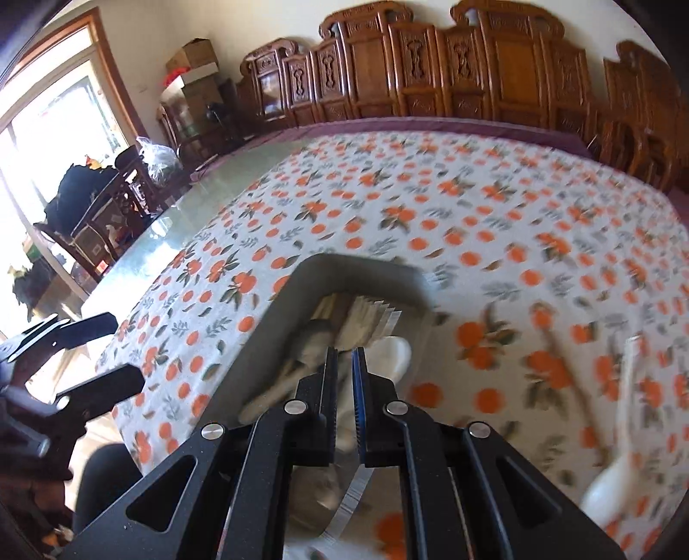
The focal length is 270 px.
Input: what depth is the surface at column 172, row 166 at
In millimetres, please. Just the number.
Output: 1393
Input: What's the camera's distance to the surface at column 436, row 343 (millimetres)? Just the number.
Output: 210
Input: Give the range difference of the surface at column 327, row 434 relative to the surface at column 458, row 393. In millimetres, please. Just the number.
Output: -106
